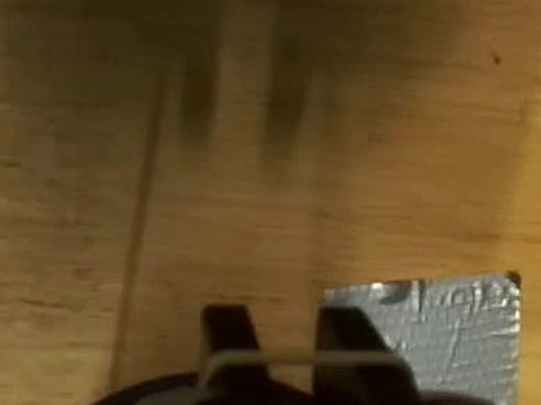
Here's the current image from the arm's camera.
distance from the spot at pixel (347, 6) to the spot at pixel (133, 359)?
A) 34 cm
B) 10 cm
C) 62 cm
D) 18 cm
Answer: B) 10 cm
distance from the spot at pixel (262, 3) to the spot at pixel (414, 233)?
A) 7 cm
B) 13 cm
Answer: A) 7 cm
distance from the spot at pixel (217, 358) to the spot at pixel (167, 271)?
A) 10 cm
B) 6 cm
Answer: A) 10 cm
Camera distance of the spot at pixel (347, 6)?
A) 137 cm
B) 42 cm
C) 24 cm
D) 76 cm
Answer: C) 24 cm
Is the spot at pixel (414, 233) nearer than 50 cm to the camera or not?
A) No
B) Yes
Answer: B) Yes
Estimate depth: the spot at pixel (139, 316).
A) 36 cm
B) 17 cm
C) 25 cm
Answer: C) 25 cm
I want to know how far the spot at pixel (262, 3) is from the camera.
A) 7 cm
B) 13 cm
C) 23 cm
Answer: C) 23 cm
